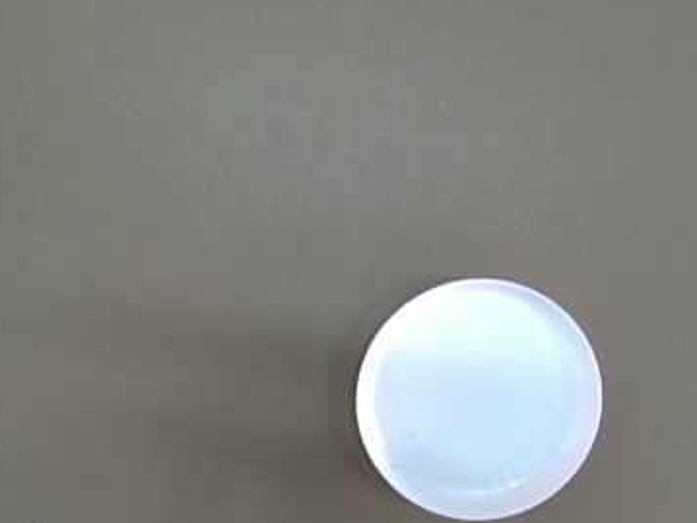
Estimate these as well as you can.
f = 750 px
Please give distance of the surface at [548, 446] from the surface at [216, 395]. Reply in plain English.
The distance of the surface at [548, 446] from the surface at [216, 395] is about 26.1 cm.

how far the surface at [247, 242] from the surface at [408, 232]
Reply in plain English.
distance from the surface at [247, 242] to the surface at [408, 232] is roughly 12.3 cm

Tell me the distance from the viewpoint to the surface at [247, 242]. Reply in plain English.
The depth of the surface at [247, 242] is 57.4 cm.

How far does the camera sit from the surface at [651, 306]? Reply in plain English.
The surface at [651, 306] sits 58.6 cm from the camera.

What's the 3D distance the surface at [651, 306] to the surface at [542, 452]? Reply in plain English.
Measured in 3D, the distance from the surface at [651, 306] to the surface at [542, 452] is 14.0 cm.

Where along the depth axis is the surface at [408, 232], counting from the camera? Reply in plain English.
Along the camera's viewing axis, the surface at [408, 232] is 57.7 cm out.

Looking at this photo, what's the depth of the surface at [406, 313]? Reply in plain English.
The camera is separated from the surface at [406, 313] by 57.4 cm.

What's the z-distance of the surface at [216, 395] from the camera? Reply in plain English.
The surface at [216, 395] sits 58.1 cm from the camera.

